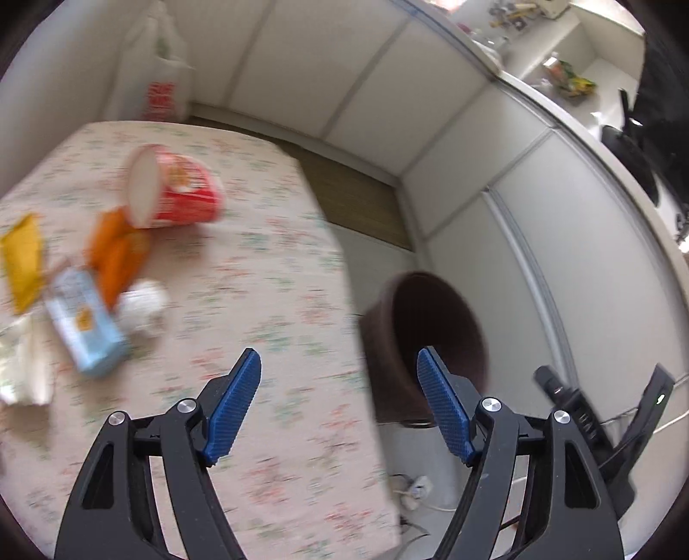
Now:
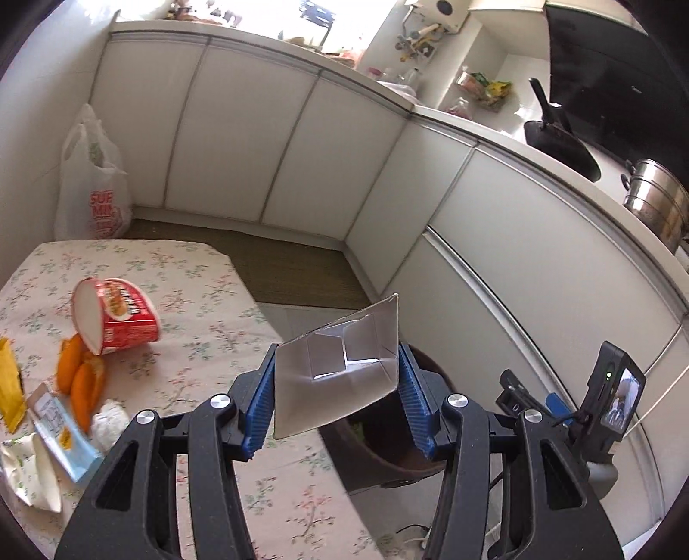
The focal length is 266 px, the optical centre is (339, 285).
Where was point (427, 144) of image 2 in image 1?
[505, 110]
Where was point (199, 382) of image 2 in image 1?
[247, 274]
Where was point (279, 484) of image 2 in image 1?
[310, 398]
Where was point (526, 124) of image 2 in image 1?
[603, 127]
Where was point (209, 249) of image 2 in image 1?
[275, 148]
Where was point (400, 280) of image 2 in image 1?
[449, 229]
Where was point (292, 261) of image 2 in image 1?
[345, 184]
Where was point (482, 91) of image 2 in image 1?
[566, 81]
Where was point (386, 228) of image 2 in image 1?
[446, 176]
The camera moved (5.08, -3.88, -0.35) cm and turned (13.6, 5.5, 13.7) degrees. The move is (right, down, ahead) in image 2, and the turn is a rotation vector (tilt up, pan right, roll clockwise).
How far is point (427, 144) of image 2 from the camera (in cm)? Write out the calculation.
In image 1: (505, 110)
Lens distortion: too large to triangulate
Depth by eye ≈ 80.4 cm
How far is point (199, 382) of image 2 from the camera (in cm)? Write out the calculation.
In image 1: (247, 274)
Lens distortion: too large to triangulate
Depth by eye ≈ 28.8 cm
